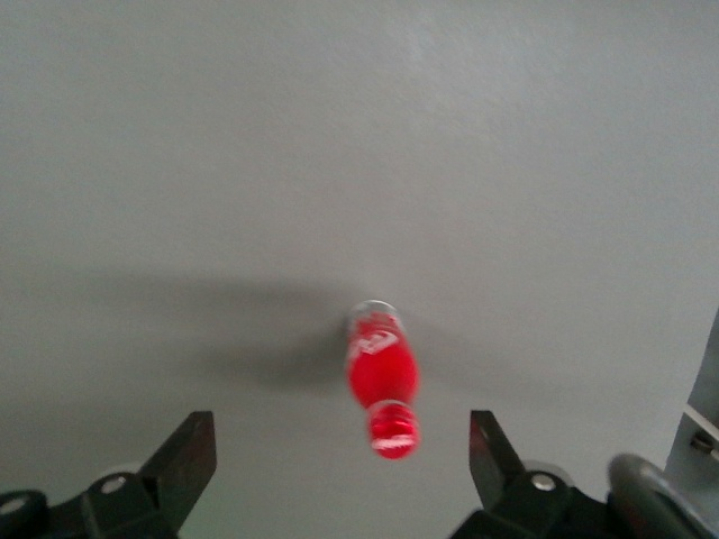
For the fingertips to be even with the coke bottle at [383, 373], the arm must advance 12.3 centimeters.
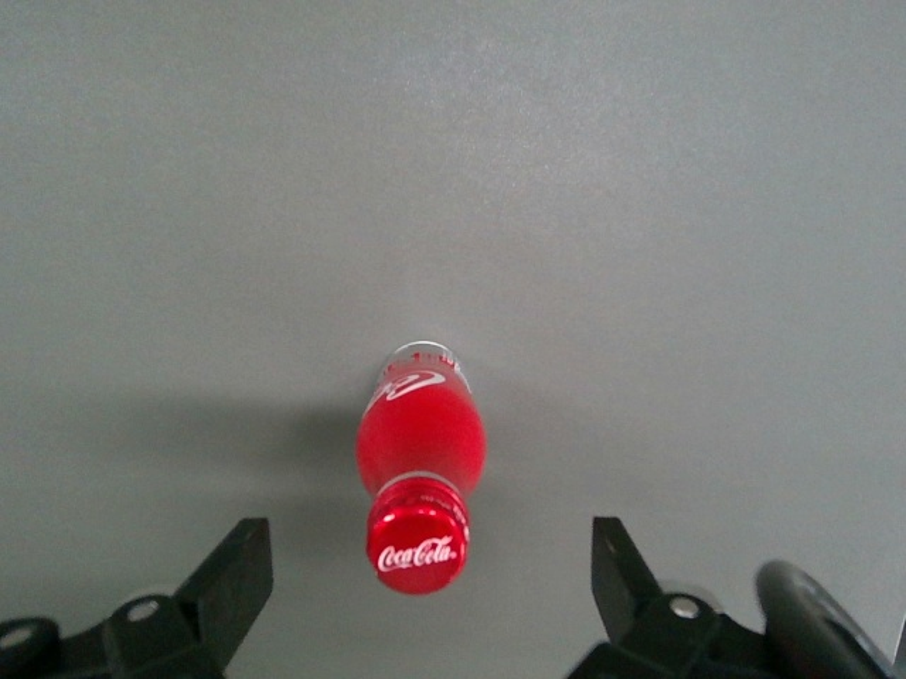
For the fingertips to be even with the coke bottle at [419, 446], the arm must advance 1.6 centimeters.
